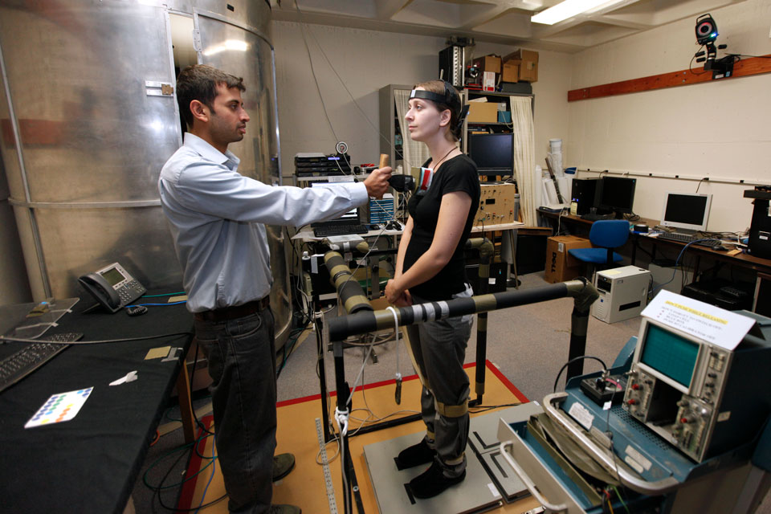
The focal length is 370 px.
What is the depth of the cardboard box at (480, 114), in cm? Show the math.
Opposite edges: (466, 117), (497, 117)
True size parallel to the image plane ≈ 37.2 cm
Apparent size = 497 − 466 = 31 px
Distance = focal length × true size ÷ apparent size = 370 × 37.2 ÷ 31 = 444.0 cm
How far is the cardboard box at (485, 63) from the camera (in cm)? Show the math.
Opposite edges: (473, 61), (501, 65)
True size parallel to the image plane ≈ 35.1 cm
Apparent size = √((501 − 473)² + (65 − 61)²) = 28 px
Distance = focal length × true size ÷ apparent size = 370 × 35.1 ÷ 28 = 463.8 cm
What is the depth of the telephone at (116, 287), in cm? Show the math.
Opposite edges: (78, 279), (145, 292)
True size parallel to the image plane ≈ 34.5 cm
Apparent size = √((145 − 78)² + (292 − 279)²) = 68 px
Distance = focal length × true size ÷ apparent size = 370 × 34.5 ÷ 68 = 187.7 cm
